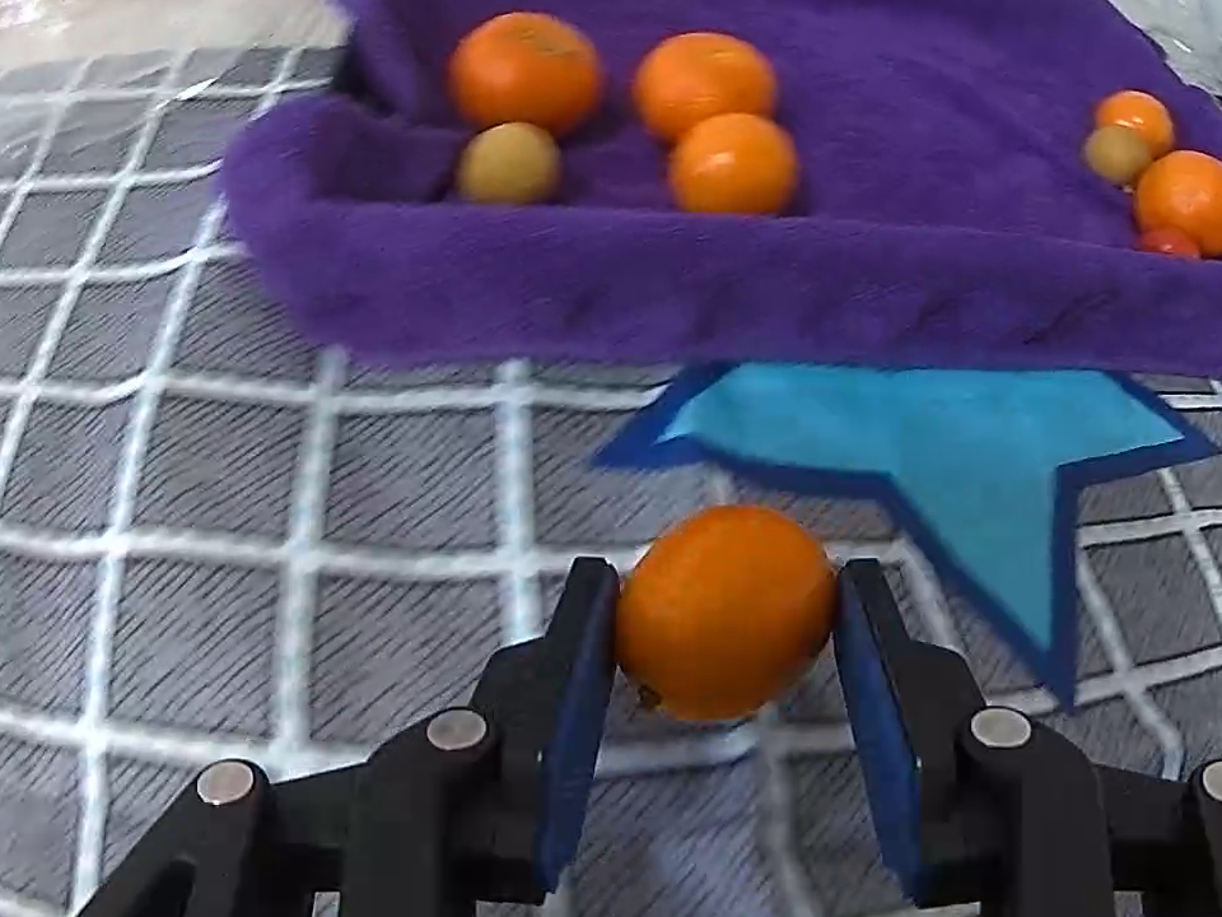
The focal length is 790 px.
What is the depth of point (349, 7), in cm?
18.4
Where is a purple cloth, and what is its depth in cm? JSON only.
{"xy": [952, 231], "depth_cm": 17.0}
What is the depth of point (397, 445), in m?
0.151
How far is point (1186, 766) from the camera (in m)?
0.133
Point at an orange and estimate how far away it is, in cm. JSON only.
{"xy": [726, 610], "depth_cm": 10.4}
